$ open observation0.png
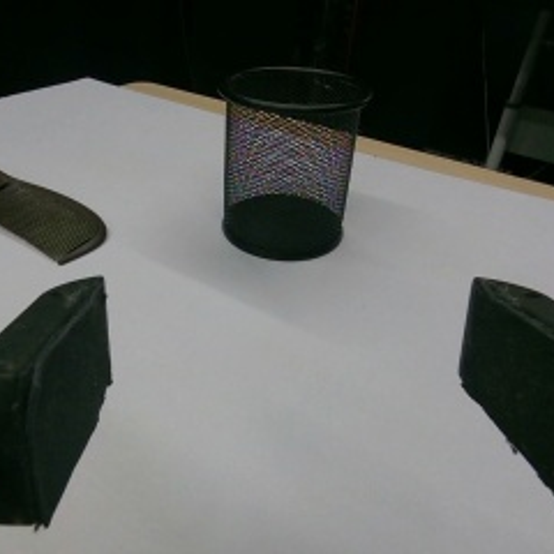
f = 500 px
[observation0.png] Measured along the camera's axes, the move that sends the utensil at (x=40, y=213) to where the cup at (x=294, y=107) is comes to 16.5 centimetres to the right, 4.5 centimetres up and 8.2 centimetres back.
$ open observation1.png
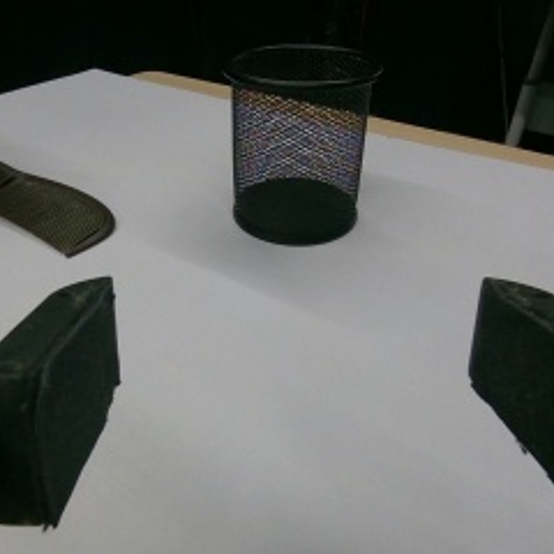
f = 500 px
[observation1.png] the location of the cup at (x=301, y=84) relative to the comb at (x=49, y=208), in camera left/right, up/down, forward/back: 15.9 centimetres to the right, 5.0 centimetres up and 8.6 centimetres back
